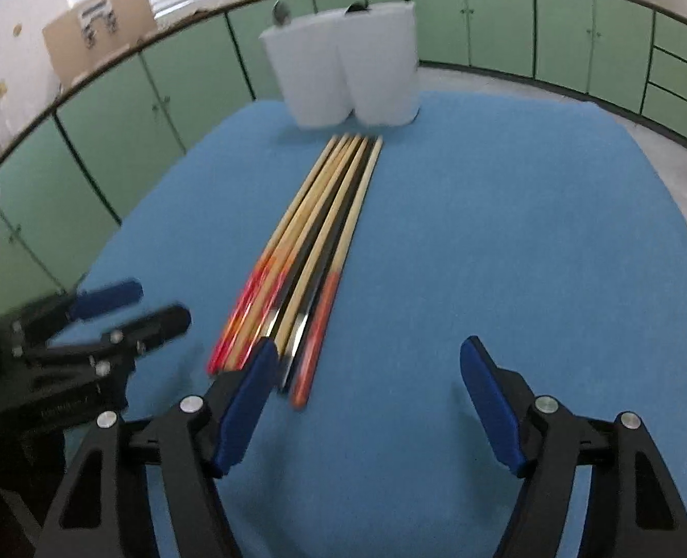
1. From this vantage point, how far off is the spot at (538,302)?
5.7 inches.
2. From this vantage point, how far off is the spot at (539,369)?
4.9 inches.
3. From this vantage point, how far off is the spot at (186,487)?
1.9 inches.
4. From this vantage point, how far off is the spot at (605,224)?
6.3 inches.
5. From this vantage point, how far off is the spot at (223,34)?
40.8 inches.
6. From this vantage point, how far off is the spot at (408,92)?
10.4 inches.
